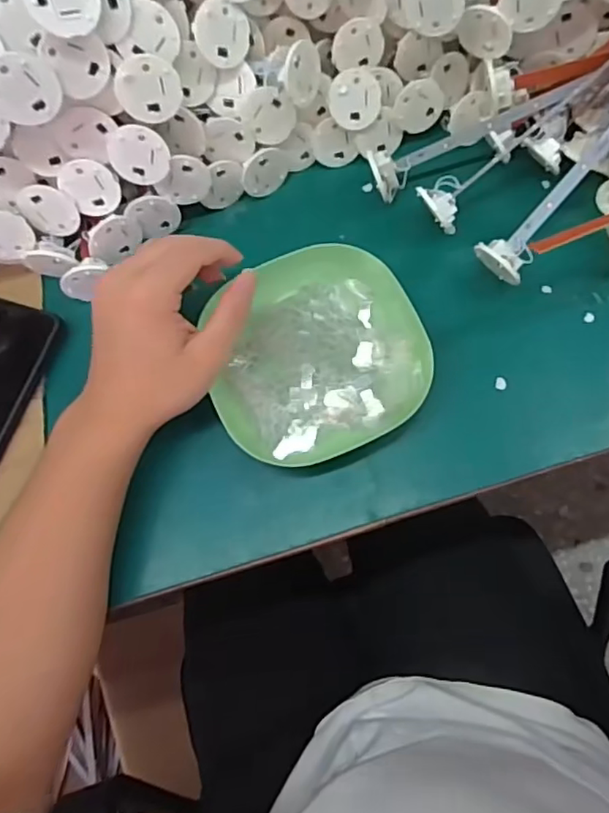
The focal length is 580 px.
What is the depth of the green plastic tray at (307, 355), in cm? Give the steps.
Edge pixels: (208, 392), (429, 390)
Physical span ≈ 15.0 cm
Span in pixels = √((429 - 208)² + (392 - 390)²) = 221 px
Depth = focal length × physical span / span in pixels = 580 × 15.0 / 221 = 39.4 cm
